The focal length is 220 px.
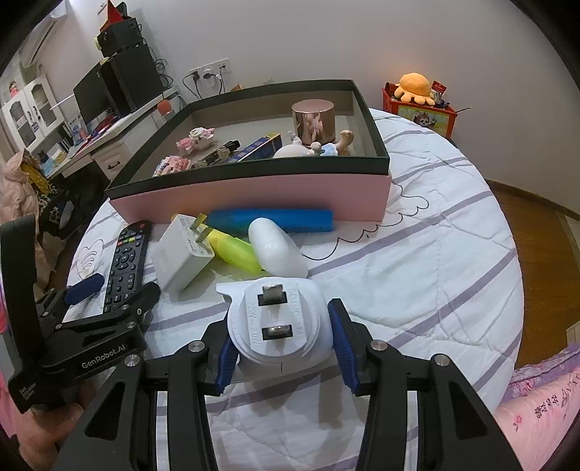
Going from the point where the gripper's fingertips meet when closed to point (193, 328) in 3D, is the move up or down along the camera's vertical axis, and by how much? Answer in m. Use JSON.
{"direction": "down", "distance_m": 0.021}

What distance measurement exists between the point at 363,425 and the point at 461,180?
0.245m

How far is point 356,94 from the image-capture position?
0.766 feet

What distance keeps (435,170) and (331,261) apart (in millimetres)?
167

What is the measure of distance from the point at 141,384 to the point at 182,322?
0.096m

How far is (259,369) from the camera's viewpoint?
94 millimetres

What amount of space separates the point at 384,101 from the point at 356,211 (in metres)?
1.065

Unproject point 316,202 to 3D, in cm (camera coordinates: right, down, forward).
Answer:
(2.3, -3.5, 16.5)

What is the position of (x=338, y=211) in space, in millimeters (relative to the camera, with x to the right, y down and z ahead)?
(41, -29, 169)

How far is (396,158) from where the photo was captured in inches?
8.43

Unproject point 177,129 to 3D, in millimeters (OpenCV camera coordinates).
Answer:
(-177, -194, 298)

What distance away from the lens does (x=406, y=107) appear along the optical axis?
2.298 ft

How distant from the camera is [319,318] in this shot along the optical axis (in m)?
0.100

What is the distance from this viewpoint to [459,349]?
10.0 cm

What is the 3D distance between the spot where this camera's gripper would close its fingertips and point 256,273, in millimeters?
42

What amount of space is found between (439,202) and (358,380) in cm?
18.1

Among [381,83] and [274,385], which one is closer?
[274,385]

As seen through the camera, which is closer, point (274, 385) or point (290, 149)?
point (274, 385)

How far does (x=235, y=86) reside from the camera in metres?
0.967

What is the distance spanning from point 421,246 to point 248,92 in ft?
1.086

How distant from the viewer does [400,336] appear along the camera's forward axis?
0.117 m

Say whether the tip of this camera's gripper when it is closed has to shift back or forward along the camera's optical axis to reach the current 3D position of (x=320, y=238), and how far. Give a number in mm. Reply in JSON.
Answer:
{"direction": "forward", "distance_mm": 41}

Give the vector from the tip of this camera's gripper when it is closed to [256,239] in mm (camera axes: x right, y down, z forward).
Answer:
(-19, -42, 10)

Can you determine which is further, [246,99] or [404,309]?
[246,99]

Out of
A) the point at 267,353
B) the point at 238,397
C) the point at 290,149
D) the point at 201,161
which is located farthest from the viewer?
the point at 201,161

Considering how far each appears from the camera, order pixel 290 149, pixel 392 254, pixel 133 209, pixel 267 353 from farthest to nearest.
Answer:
pixel 133 209, pixel 290 149, pixel 392 254, pixel 267 353

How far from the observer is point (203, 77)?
904 mm
